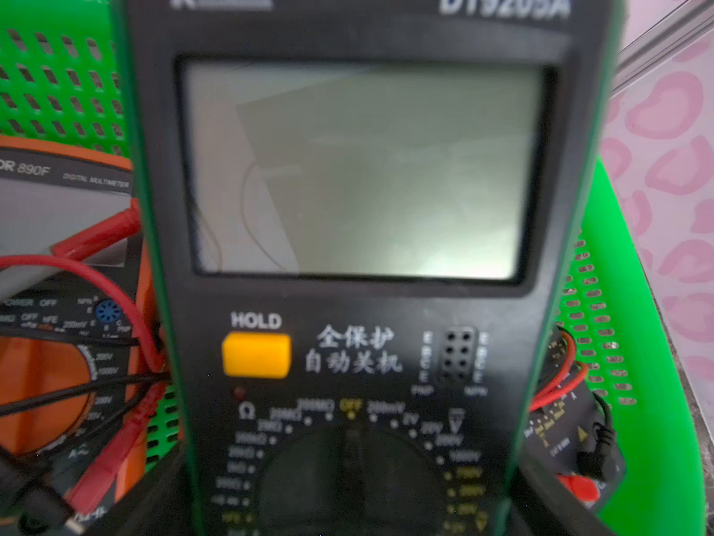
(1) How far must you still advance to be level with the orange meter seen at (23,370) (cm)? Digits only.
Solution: 1.6
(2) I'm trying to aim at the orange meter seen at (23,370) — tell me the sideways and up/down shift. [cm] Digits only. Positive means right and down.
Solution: [-11.4, -1.0]
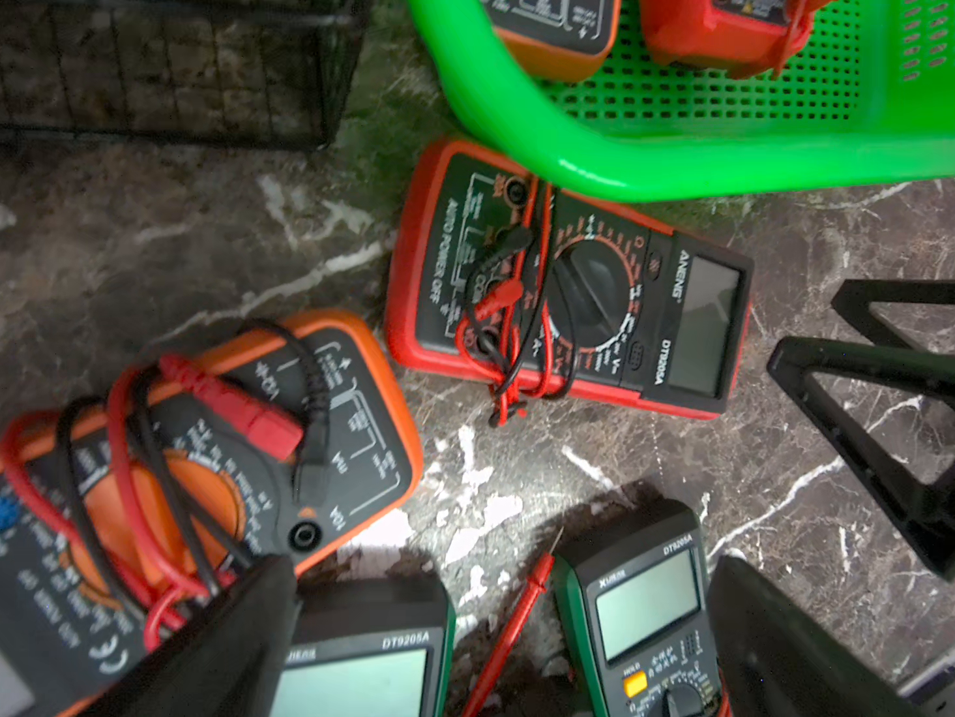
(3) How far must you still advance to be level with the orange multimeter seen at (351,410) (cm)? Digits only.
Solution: 6.2
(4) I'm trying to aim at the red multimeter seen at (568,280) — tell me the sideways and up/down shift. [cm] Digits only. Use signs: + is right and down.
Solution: [2.8, -2.2]
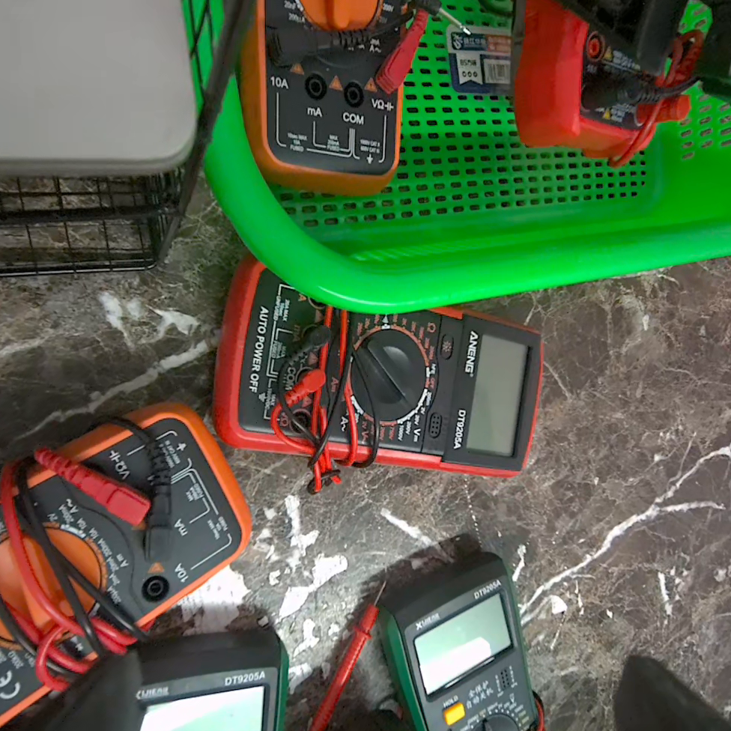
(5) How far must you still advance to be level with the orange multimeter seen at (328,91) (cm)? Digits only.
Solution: 20.4
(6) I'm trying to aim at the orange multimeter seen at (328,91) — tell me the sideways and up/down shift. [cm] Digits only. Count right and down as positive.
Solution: [-2.2, -10.2]
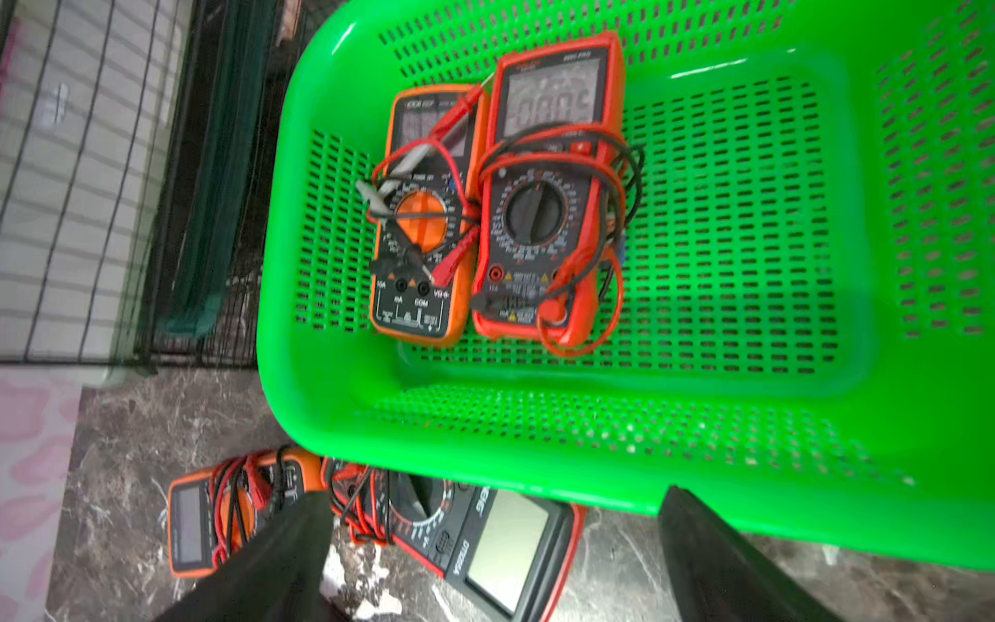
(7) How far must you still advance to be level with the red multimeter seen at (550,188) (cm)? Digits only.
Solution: 14.8
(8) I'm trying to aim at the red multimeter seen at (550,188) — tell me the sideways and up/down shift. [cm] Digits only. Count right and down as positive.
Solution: [3.1, -5.7]
